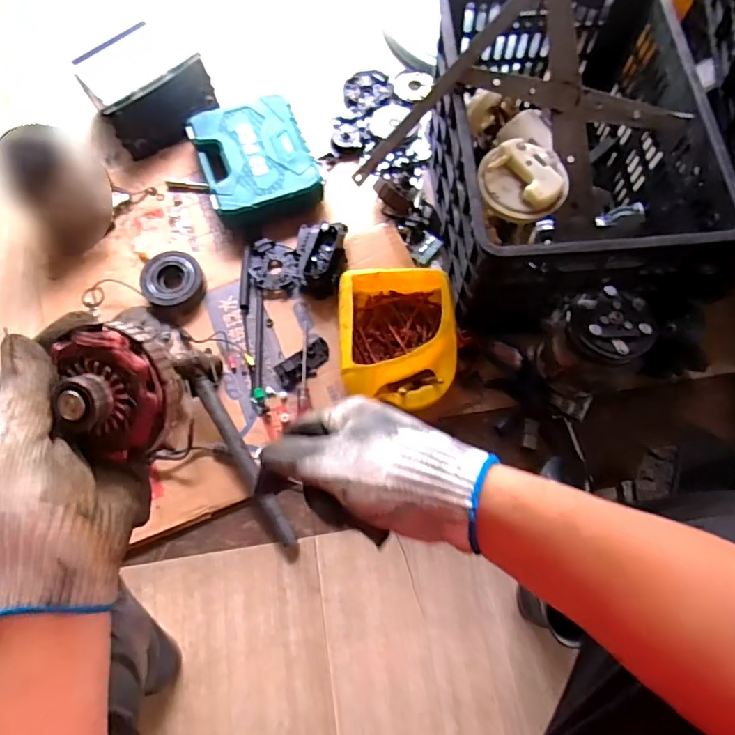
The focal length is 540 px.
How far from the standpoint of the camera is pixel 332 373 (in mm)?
901

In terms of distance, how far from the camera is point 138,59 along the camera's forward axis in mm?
1077

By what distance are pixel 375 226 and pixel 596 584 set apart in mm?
813

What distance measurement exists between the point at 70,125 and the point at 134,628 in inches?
37.41

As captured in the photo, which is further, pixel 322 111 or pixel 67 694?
pixel 322 111

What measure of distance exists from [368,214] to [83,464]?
2.674ft

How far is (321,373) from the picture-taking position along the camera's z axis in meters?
0.900

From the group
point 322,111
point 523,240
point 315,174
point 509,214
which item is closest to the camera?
point 509,214

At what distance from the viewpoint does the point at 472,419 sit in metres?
0.906

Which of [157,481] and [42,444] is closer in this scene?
[42,444]

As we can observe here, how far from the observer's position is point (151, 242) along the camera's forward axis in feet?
3.292

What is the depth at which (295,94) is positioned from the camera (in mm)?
1106

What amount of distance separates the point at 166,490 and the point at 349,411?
2.030 ft

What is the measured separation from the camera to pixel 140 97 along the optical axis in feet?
3.233

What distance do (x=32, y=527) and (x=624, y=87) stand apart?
41.31 inches

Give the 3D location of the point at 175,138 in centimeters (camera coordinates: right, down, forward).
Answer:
(-37.4, -44.8, 104.9)

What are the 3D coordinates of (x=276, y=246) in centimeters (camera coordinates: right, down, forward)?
(-16.4, -21.9, 97.2)

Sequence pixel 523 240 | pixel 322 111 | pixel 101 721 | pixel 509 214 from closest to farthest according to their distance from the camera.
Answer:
pixel 101 721, pixel 509 214, pixel 523 240, pixel 322 111

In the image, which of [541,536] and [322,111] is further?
[322,111]

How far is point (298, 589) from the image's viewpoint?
0.803 meters

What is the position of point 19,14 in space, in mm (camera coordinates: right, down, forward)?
(-859, -871, 1324)

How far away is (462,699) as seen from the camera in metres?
0.760

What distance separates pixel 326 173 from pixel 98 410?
2.867 feet
